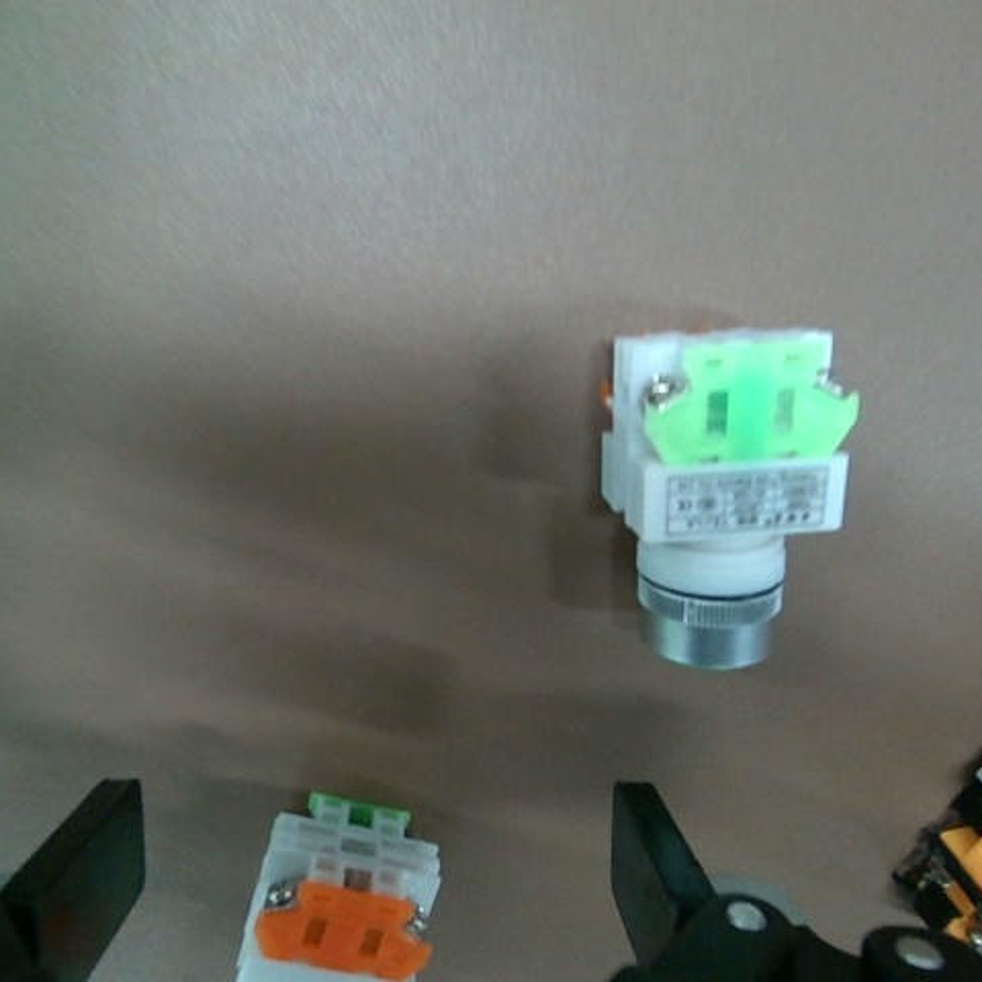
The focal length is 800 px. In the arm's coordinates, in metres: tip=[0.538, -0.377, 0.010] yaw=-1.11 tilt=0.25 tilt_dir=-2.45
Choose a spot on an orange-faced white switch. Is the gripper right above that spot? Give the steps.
Orange-faced white switch: at (344, 903)
Going straight down, the gripper lands at: (379, 749)
Gap right in the picture ≈ -0.008 m
Gap up in the picture ≈ -0.028 m
Picture right, in the arm's axes = (cos(yaw), sin(yaw)) = (cos(-1.11), sin(-1.11)) = (0.445, -0.896)
Picture up, in the arm's axes = (-sin(yaw), cos(yaw)) = (0.896, 0.445)
Move = gap right · picture right + gap up · picture up = -0.008 · (0.445, -0.896) + (-0.028) · (0.896, 0.445) = (-0.029, -0.005) m
Goal = tip + move = (0.538, -0.377) + (-0.029, -0.005) = (0.509, -0.382) m
Distance to move = √((-0.029)² + (-0.005)²) = 0.029 m
Lined up (within 0.02 m)? 0.029 ≥ 0.02, so no
